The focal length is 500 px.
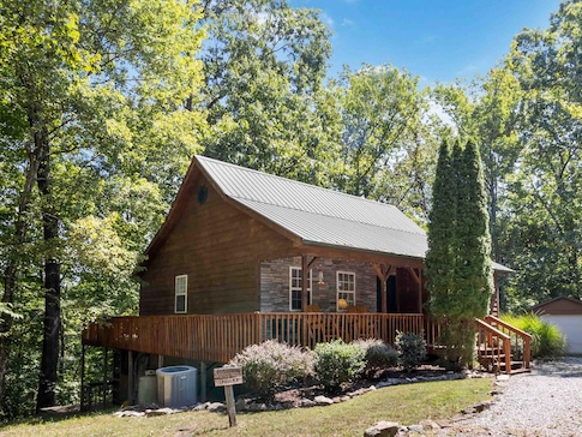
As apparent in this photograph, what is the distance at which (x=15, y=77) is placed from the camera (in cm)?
1347

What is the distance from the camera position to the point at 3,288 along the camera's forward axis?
15.5m

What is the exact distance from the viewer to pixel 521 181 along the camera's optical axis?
1154 inches

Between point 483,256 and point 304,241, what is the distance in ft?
15.1

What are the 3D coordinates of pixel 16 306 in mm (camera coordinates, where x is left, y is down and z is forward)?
(7821, 2515, 14369)

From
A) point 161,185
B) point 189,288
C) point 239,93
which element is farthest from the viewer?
point 239,93

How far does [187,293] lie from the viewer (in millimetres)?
16645

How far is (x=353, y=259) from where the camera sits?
41.7ft

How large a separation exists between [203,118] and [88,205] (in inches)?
272

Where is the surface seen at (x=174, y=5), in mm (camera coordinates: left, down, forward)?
(4026, -7383, 17418)

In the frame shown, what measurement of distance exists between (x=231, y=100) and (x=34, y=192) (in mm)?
14737

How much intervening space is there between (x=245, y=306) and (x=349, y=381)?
15.9ft

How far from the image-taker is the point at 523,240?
1146 inches

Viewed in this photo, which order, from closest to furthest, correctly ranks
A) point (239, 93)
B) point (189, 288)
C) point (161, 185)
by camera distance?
point (189, 288)
point (161, 185)
point (239, 93)

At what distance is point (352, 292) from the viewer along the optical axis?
54.7ft

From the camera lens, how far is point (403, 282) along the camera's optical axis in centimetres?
1798

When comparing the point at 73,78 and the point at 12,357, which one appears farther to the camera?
the point at 12,357

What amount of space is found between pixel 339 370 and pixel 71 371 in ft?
61.3

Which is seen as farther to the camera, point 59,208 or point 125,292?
point 125,292

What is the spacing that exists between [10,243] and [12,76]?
443 cm

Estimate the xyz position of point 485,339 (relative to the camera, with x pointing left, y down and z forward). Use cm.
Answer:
(-490, 304, 1237)

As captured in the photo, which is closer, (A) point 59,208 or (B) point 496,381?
(B) point 496,381

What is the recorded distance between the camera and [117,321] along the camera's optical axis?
16.9 metres
